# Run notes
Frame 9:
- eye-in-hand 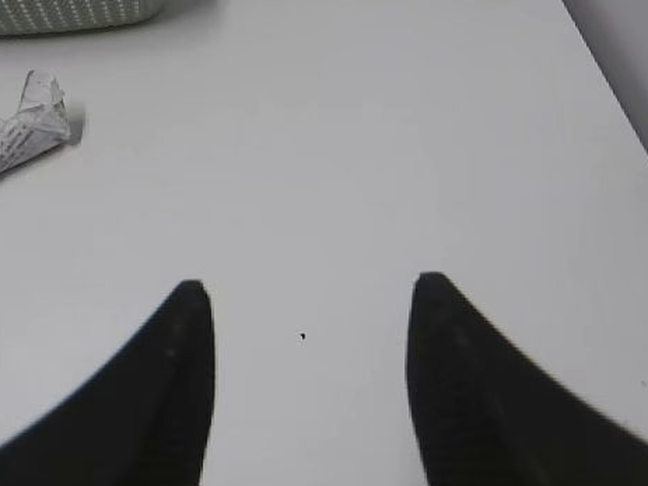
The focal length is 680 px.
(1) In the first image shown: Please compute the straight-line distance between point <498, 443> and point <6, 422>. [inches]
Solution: 12.6
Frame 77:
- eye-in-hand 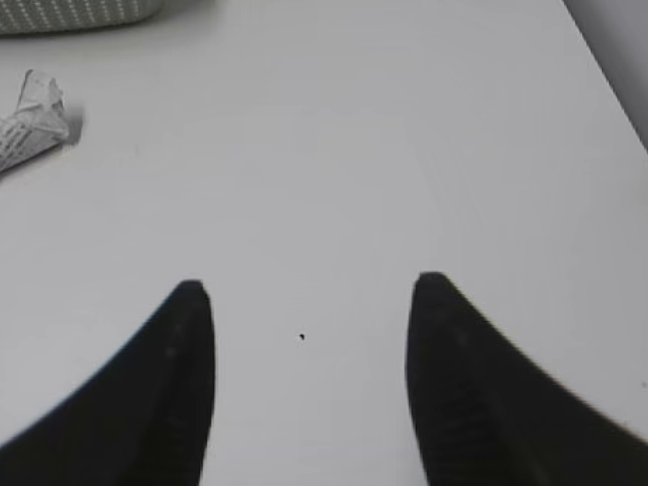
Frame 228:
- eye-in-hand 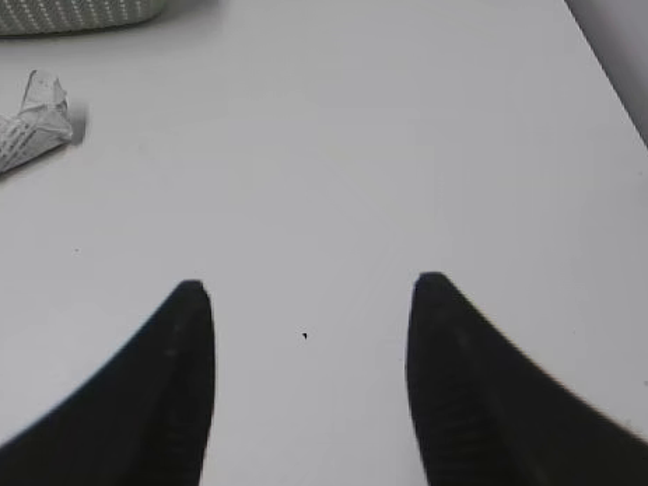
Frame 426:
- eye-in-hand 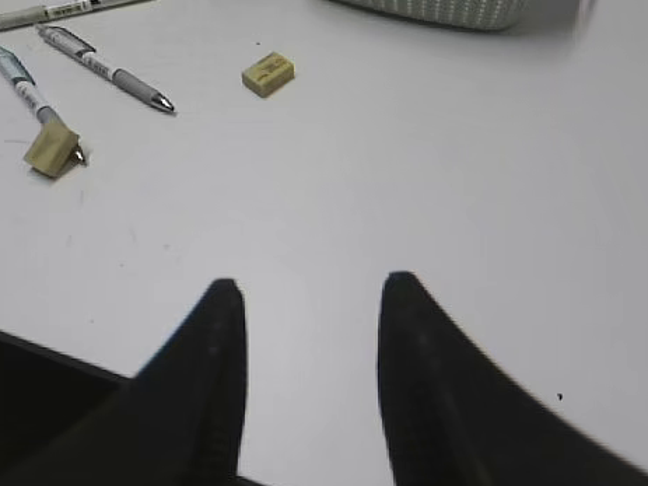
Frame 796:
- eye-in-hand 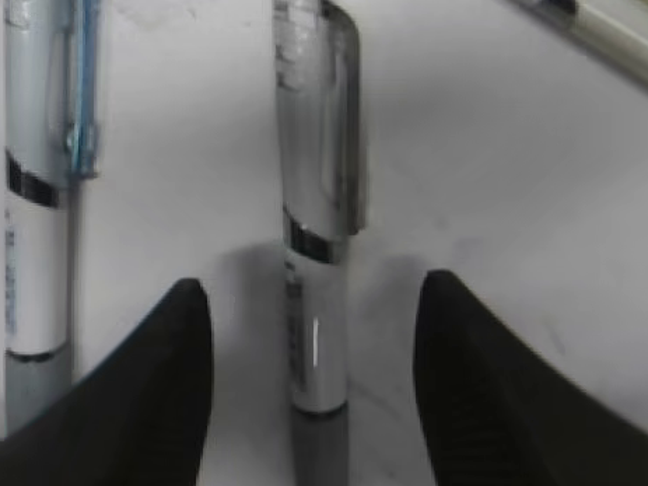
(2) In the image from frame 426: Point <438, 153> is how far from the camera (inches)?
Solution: 17.1
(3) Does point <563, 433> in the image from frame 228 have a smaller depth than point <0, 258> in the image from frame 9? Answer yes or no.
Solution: yes
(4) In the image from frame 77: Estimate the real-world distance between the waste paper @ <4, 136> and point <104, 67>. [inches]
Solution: 3.6
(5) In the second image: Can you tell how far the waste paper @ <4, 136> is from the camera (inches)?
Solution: 16.0
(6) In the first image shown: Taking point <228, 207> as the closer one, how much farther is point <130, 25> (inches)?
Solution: 3.5
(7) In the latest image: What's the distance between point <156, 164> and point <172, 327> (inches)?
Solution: 1.8
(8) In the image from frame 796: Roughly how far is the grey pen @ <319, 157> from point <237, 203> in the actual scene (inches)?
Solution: 0.9
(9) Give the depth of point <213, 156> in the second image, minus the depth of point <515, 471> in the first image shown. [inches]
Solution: 13.9
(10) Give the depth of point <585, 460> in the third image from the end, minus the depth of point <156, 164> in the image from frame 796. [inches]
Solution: -2.5
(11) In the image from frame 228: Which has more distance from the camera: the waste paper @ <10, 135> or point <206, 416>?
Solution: waste paper @ <10, 135>
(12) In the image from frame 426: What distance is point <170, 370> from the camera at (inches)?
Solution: 3.5
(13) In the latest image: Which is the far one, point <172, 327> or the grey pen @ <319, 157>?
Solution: grey pen @ <319, 157>
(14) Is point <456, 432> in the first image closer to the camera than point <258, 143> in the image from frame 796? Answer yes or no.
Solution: yes
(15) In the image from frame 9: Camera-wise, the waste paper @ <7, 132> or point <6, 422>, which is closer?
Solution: point <6, 422>
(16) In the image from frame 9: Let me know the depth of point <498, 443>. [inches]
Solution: 3.0
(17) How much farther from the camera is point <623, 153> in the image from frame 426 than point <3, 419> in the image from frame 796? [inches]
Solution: 10.9
